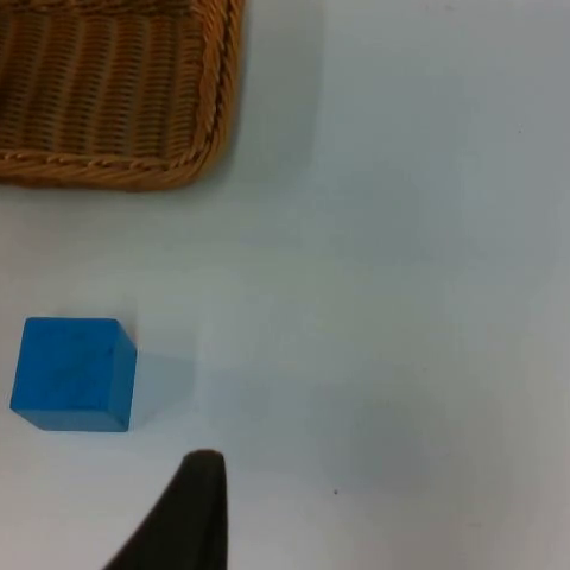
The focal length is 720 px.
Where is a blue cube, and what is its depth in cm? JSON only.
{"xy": [75, 371], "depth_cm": 36.5}
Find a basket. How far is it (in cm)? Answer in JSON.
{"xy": [109, 94], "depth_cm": 47.8}
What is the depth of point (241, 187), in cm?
46.0
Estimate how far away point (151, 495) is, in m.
0.388
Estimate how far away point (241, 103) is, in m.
0.485
